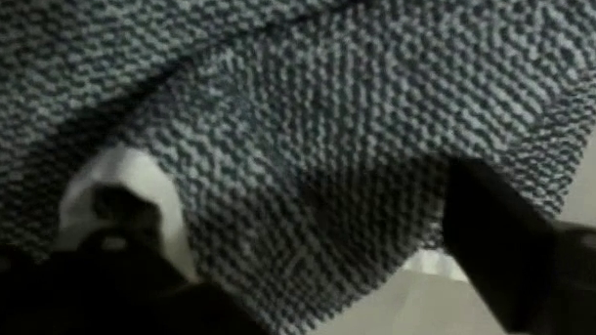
distance from the towel @ (334, 130) to the spot at pixel (341, 81)?
a. 0.5 inches
b. 0.9 inches
=> a. 0.5 inches
Estimate the distance between the camera and the towel @ (334, 130).
a. 12.8 inches
b. 6.7 inches
=> b. 6.7 inches
Work out how far the spot at pixel (329, 210) is from the spot at pixel (112, 75).
a. 2.4 inches
b. 1.7 inches
=> a. 2.4 inches
Give the 3D distance separating the spot at pixel (264, 97) and the spot at pixel (185, 211).
a. 1.3 inches
b. 0.7 inches
c. 0.2 inches
d. 0.4 inches
=> a. 1.3 inches
